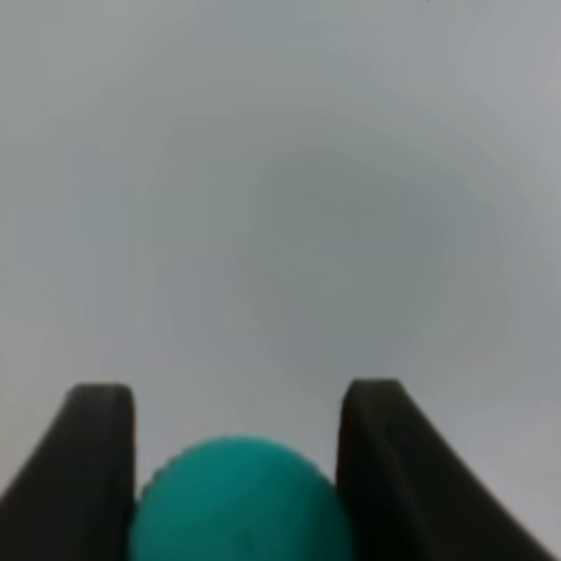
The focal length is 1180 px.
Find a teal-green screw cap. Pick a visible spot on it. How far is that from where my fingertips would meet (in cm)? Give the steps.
Where the fingertips would meet: at (238, 468), depth: about 12.4 cm
Teal-green screw cap: at (240, 534), depth: about 10.4 cm
Ahead = object depth - fingertip depth = 10.4 - 12.4 = -2.0 cm
Right of the fingertips: about 0.0 cm
Down from the fingertips: about 0.1 cm
Total distance = sqrt(ahead^2 + right^2 + down^2) = sqrt((-2.0)^2 + 0.0^2 + 0.1^2) = 2.0 cm
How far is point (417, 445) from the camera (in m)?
0.10
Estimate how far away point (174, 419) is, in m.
0.42
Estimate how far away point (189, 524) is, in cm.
10.5
